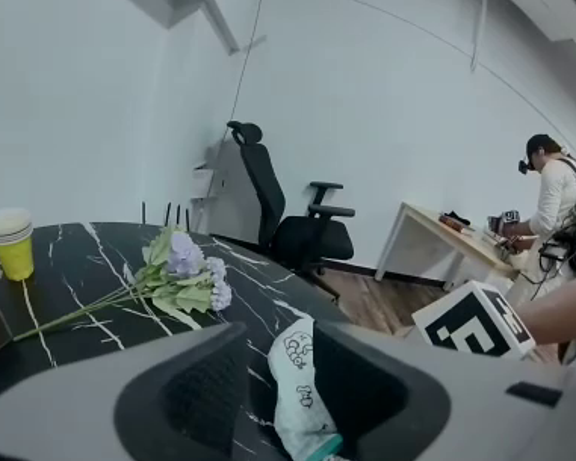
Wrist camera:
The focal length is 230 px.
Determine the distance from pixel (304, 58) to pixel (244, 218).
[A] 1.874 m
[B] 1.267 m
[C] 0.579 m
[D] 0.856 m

B

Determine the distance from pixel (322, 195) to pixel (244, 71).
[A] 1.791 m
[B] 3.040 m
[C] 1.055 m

C

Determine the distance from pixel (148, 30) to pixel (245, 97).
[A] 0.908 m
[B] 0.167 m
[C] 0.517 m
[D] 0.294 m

A

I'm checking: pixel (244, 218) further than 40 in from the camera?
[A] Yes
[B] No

A

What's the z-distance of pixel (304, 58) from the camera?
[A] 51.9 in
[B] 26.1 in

A

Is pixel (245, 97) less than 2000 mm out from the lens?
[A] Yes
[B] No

A

